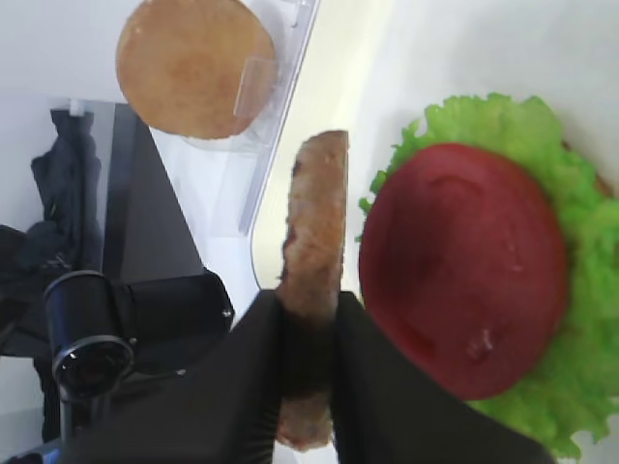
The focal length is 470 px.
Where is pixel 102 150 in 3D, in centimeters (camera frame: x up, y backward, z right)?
(14.9, -105.3, -46.6)

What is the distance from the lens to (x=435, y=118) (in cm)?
16.1

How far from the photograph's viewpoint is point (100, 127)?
42.34 inches

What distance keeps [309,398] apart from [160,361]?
0.374 meters

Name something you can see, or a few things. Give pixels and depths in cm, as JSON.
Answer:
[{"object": "brown meat patty", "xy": [316, 222], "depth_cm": 10.9}, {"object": "red tomato slice", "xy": [463, 272], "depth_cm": 14.6}]

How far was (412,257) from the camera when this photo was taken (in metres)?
0.166

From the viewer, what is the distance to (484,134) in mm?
147

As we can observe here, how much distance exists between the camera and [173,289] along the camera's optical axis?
455 millimetres

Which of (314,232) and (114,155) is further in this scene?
(114,155)

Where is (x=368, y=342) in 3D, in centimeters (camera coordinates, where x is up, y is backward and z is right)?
(-2.4, -9.0, 1.1)

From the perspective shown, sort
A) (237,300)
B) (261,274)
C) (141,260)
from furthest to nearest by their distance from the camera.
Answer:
(141,260) → (237,300) → (261,274)

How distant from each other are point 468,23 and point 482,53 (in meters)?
0.014

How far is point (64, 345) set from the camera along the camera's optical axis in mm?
394

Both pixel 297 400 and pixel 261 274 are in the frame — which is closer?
pixel 297 400

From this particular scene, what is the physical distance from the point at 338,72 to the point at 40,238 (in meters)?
1.403

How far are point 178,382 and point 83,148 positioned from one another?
1266mm

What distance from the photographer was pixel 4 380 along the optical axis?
1719 mm

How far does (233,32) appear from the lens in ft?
0.923
